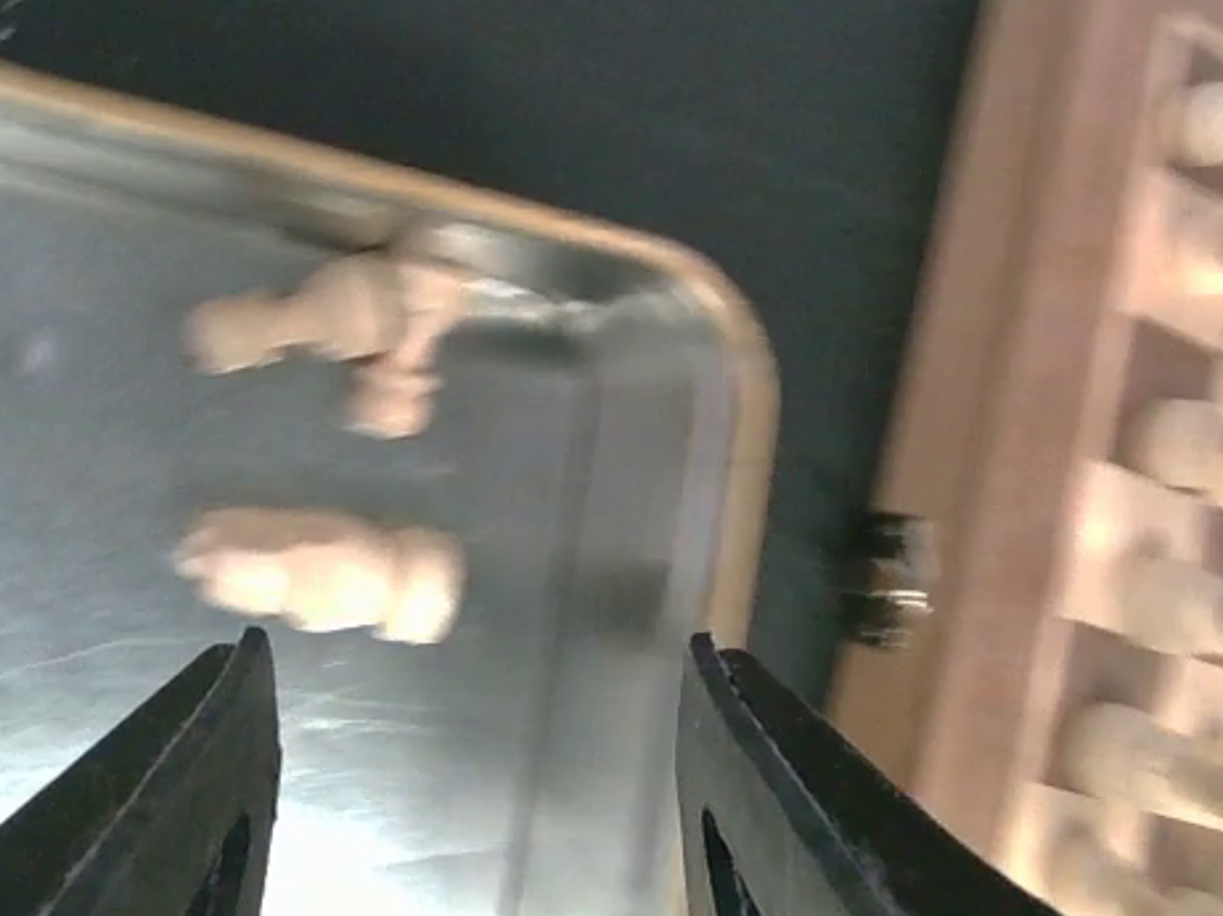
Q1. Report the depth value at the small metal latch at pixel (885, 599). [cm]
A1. 19.5 cm.

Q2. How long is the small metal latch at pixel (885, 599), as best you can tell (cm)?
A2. 2.6 cm.

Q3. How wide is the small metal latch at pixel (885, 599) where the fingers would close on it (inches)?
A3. 0.6 in.

